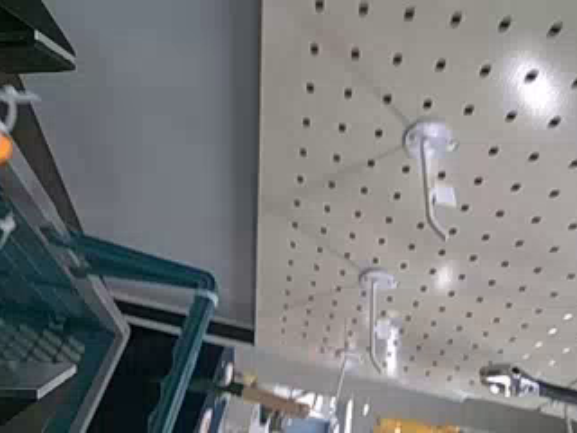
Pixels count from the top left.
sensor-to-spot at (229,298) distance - 56.3 centimeters
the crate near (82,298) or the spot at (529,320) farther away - The spot at (529,320)
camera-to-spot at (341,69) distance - 28.5 centimeters
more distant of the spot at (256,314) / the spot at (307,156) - The spot at (256,314)
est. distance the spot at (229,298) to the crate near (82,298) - 25.0 centimeters
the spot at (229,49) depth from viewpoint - 31.9 centimeters
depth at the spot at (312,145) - 33.1 centimeters
